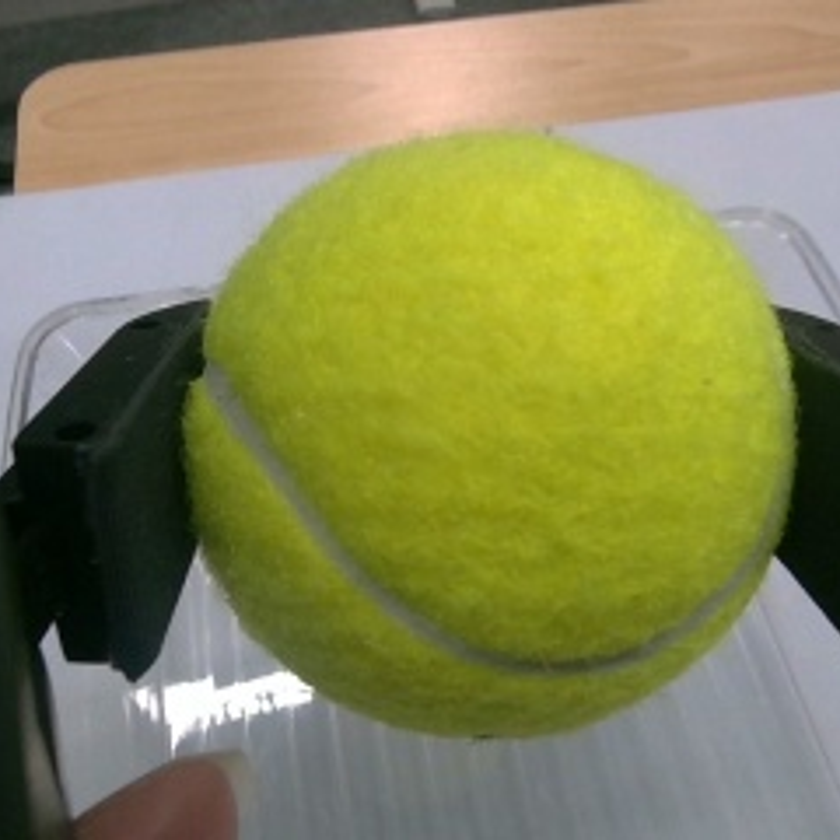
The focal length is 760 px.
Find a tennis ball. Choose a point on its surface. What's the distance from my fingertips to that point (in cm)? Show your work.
Where the fingertips would meet: pixel (456, 387), depth ≈ 10.8 cm
Tennis ball: pixel (488, 425), depth ≈ 7.1 cm
Ahead = object depth - fingertip depth = 7.1 - 10.8 = -3.7 cm
Right of the fingertips ≈ 0.1 cm
Down from the fingertips ≈ 0.5 cm
Total distance = sqrt(ahead^2 + right^2 + down^2) = sqrt((-3.7)^2 + 0.1^2 + 0.5^2) = 3.7 cm
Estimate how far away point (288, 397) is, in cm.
7.8
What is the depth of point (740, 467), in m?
0.08
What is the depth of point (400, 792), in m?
0.17
